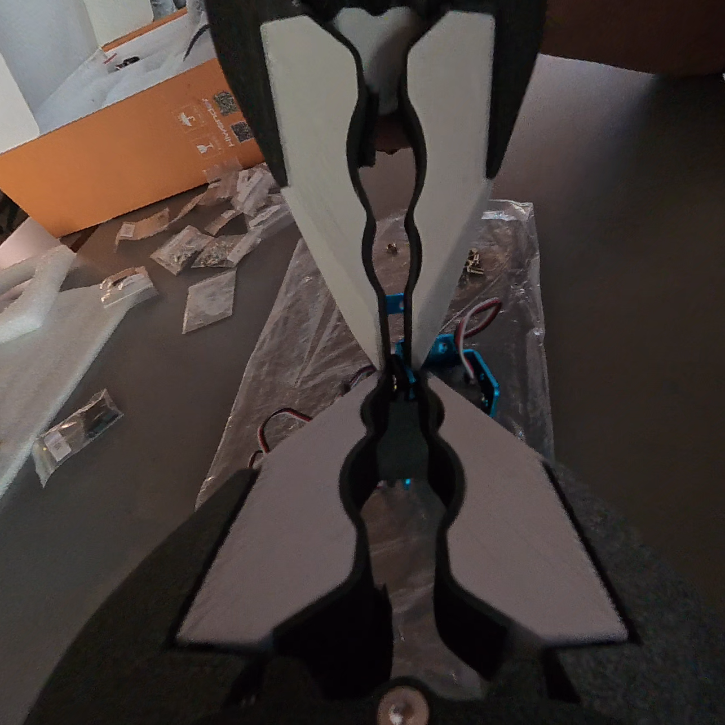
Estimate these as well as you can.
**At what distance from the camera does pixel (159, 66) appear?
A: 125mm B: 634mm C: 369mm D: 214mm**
B

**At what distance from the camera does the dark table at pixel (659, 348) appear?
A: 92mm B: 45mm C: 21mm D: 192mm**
D

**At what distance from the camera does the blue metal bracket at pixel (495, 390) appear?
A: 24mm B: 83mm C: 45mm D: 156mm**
D

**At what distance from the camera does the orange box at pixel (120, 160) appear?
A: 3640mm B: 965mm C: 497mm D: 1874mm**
C

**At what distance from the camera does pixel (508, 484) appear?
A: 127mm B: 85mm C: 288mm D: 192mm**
B

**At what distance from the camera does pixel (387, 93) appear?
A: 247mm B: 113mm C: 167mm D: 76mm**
C

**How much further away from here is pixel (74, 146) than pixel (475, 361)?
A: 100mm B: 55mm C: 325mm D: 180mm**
C

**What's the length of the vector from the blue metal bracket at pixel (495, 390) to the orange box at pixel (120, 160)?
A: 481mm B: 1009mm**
A

